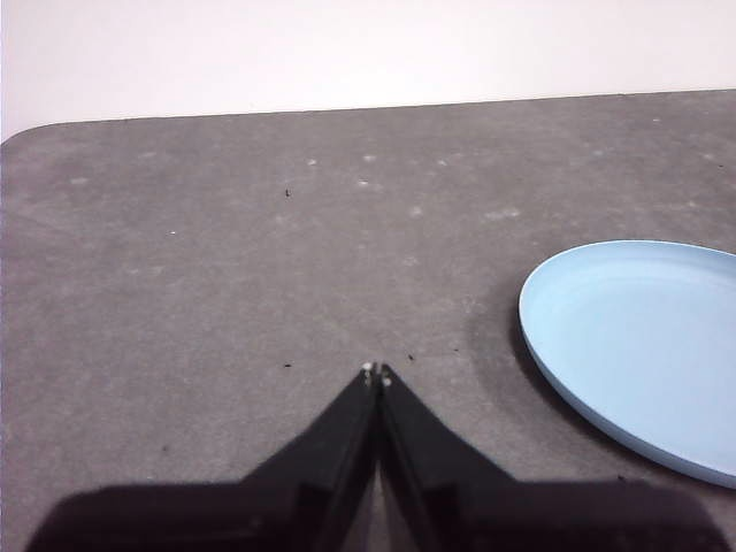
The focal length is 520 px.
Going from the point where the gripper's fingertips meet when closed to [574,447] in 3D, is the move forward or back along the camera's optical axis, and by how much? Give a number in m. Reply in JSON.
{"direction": "forward", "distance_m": 0.127}

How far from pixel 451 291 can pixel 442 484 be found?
0.304m

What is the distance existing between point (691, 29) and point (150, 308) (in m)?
0.849

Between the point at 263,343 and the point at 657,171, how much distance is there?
46.4 centimetres

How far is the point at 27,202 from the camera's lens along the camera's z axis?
49.8 centimetres

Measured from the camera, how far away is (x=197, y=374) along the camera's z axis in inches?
11.93

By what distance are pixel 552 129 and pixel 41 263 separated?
58.5 centimetres

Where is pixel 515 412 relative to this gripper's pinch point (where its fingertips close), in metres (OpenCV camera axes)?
(0.074, 0.045, 0.147)

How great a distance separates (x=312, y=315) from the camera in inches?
13.73

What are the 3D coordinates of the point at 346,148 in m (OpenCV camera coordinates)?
(-0.036, -0.153, 0.622)

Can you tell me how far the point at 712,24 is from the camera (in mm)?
780

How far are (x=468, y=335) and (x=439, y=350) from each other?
0.96 inches

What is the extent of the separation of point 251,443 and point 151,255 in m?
0.215

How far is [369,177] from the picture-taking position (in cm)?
55.1

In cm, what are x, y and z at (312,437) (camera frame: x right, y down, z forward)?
(-1.1, 2.9, 9.3)

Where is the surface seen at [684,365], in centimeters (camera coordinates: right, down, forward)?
(17.8, 5.1, 30.3)

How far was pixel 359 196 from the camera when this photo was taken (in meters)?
0.511

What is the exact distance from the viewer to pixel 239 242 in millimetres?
434

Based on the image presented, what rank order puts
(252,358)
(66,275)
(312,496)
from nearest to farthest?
(312,496)
(252,358)
(66,275)

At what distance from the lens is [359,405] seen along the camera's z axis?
10.5cm

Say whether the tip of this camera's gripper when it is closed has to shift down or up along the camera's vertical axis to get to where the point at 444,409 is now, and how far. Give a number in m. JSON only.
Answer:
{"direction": "down", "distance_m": 0.045}

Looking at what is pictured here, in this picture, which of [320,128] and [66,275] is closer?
[66,275]

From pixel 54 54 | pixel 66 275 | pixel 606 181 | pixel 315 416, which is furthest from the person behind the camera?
pixel 54 54

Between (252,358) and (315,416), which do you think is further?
(252,358)

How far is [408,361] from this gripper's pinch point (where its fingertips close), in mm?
182

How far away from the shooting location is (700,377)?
0.966 ft
